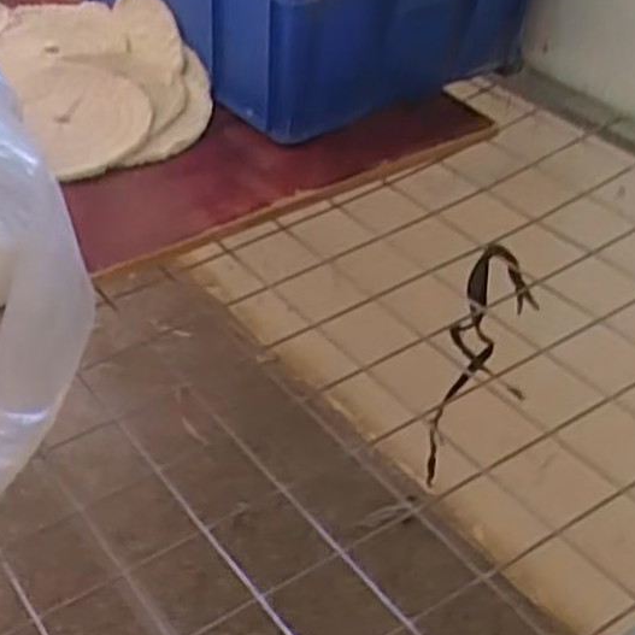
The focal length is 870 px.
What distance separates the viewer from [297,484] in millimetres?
1605

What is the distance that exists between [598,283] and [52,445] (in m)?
0.492

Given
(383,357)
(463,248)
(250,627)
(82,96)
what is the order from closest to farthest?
(383,357) → (463,248) → (82,96) → (250,627)

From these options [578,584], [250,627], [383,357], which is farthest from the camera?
[250,627]

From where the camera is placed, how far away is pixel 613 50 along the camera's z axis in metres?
1.053

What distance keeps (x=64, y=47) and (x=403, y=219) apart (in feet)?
1.556

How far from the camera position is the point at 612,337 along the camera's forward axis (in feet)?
2.514

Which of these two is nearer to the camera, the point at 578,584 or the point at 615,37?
the point at 578,584

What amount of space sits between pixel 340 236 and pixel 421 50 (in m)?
0.246

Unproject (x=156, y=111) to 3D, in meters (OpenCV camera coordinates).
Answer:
(-0.178, -0.220, 0.970)

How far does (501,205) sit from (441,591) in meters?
0.780

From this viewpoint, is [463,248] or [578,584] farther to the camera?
[463,248]

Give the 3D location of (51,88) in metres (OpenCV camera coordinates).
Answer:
(-0.294, -0.250, 0.970)

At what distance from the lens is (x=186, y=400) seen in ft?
5.579

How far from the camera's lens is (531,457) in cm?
66.7

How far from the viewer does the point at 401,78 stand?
1039 mm

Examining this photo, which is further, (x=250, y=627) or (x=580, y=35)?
(x=250, y=627)

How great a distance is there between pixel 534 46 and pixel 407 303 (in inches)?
16.43

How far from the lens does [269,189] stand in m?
0.890

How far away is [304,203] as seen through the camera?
0.883 m

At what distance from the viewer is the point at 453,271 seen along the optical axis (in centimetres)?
83.7

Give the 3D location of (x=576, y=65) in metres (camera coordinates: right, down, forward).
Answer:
(0.275, -0.268, 1.074)

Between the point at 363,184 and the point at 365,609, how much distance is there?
783 millimetres
